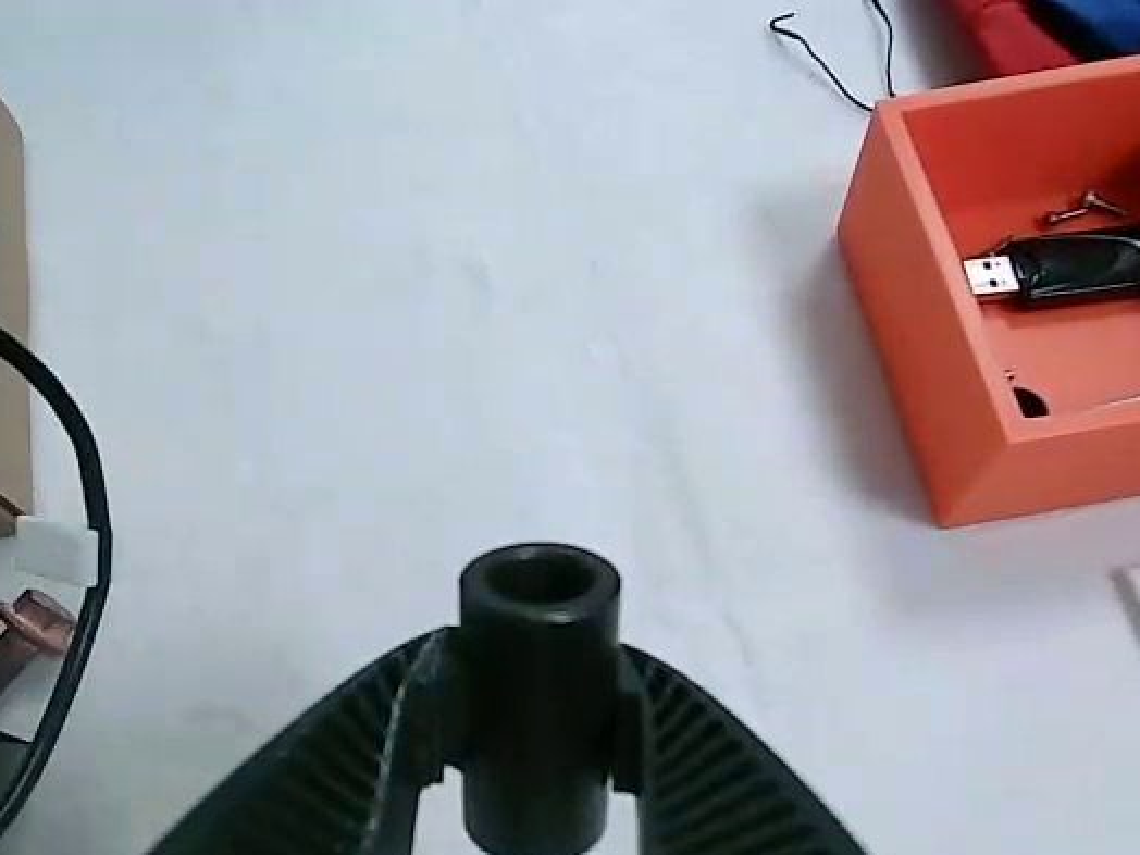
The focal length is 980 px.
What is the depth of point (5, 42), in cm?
34.8
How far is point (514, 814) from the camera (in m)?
0.134
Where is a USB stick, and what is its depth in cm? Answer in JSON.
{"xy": [1071, 262], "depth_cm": 27.0}
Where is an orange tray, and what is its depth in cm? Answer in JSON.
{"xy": [1071, 305], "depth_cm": 27.5}
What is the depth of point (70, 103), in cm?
33.5
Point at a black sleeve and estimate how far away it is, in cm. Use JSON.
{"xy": [538, 721], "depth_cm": 12.7}
